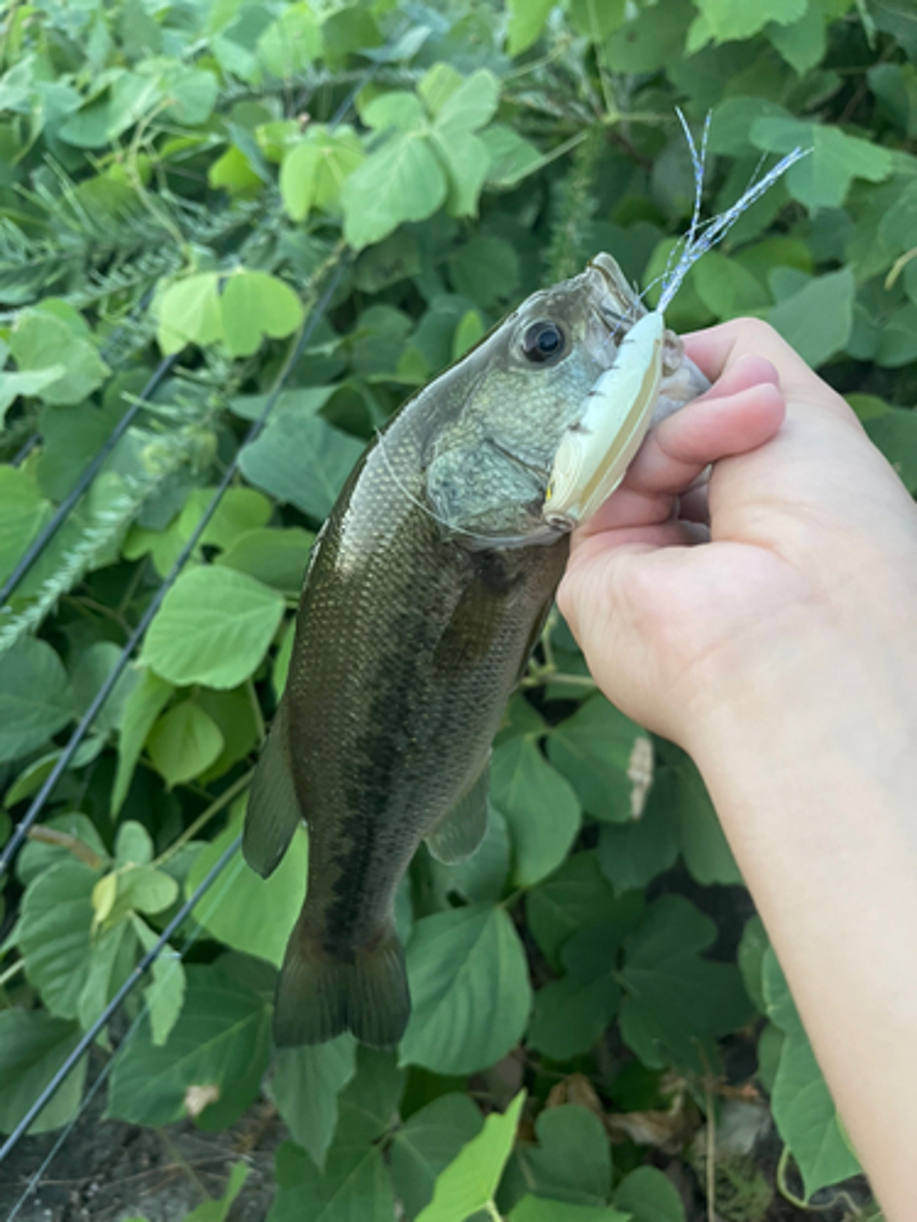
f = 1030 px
Checking: how far is the white fishing lure from my camera right now? Roughly is fine. Spell it out. Twenty-six centimetres
How long is the white fishing lure in reality? Roughly is fine. Spell it out. Eleven centimetres
